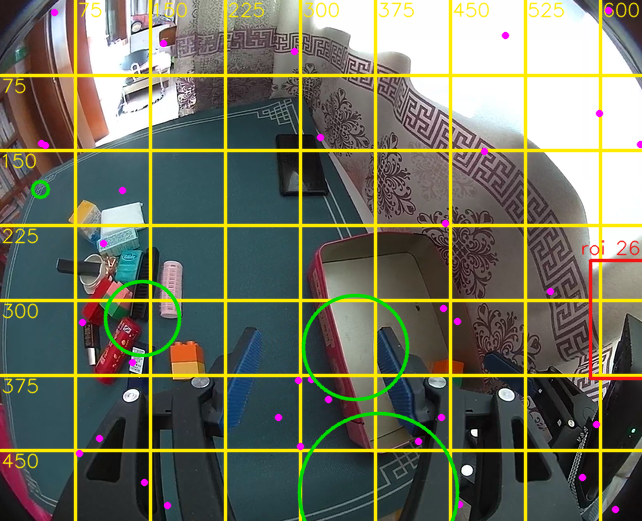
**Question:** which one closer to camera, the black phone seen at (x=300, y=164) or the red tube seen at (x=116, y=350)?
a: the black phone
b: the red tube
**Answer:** b: the red tube

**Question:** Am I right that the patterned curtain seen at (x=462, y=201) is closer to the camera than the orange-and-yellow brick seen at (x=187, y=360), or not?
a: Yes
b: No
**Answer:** b: No

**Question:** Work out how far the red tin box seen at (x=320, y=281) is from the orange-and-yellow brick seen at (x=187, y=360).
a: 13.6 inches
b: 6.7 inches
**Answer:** b: 6.7 inches

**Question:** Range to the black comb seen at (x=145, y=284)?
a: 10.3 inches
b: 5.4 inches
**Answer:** a: 10.3 inches

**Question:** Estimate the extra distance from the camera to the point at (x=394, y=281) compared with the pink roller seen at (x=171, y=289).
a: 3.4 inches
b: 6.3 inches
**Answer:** a: 3.4 inches

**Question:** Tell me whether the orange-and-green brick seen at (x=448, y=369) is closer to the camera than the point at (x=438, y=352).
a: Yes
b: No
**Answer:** a: Yes

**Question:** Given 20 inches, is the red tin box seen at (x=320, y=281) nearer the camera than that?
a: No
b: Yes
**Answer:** b: Yes

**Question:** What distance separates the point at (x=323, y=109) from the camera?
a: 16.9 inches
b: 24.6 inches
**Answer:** a: 16.9 inches

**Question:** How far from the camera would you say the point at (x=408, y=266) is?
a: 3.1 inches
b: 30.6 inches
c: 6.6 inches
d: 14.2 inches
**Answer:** d: 14.2 inches

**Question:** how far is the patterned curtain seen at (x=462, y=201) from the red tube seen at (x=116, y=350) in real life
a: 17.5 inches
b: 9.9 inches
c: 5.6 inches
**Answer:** a: 17.5 inches

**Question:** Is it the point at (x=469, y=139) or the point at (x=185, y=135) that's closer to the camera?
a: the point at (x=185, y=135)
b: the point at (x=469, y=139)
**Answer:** b: the point at (x=469, y=139)

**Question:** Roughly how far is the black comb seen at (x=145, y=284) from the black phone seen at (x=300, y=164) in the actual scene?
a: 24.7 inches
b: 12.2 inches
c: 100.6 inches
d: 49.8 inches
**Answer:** b: 12.2 inches

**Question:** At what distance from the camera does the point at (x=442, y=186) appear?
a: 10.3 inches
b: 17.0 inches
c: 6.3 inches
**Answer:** a: 10.3 inches

